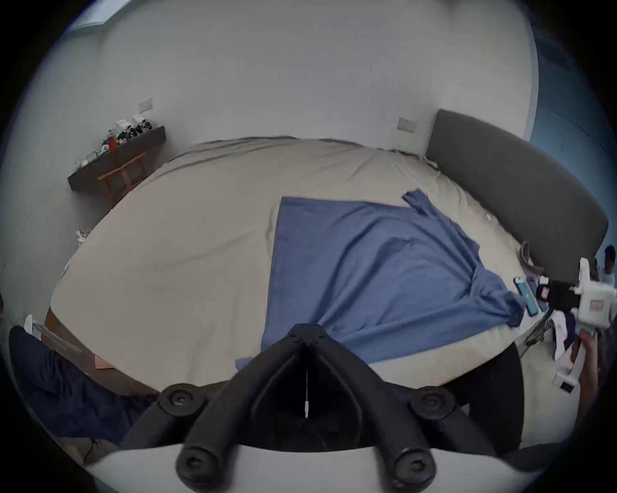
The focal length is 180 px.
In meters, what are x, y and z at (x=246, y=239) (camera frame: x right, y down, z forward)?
(-0.144, -0.018, 0.408)

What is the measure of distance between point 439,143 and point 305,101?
1.089 metres

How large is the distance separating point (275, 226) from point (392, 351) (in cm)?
37.0

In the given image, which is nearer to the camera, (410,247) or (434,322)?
(434,322)

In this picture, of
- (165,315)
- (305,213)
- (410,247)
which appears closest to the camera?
(165,315)

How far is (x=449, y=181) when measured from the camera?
3.098ft

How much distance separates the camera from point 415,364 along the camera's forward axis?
22.7 cm

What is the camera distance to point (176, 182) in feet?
2.085

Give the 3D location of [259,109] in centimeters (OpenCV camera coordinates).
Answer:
(-36.1, -100.4, 105.6)

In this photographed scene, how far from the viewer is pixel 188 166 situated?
2.531 ft

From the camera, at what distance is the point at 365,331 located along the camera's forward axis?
27.2 centimetres

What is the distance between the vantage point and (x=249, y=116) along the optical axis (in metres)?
1.086

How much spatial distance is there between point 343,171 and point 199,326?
0.774m

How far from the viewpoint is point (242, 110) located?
1.043m

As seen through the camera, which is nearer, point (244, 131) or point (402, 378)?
point (402, 378)

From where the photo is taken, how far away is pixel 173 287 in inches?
11.55

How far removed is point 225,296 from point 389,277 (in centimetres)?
32.4

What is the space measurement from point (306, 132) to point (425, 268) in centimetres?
127.5

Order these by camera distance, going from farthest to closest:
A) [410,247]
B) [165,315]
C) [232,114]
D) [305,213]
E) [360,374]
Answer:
[232,114] > [305,213] > [410,247] > [165,315] > [360,374]

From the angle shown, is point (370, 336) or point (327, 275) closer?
point (370, 336)

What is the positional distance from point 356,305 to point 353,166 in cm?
74.3

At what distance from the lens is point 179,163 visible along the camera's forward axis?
0.819 m

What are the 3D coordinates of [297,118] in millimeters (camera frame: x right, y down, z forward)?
(-86, -944, 1129)
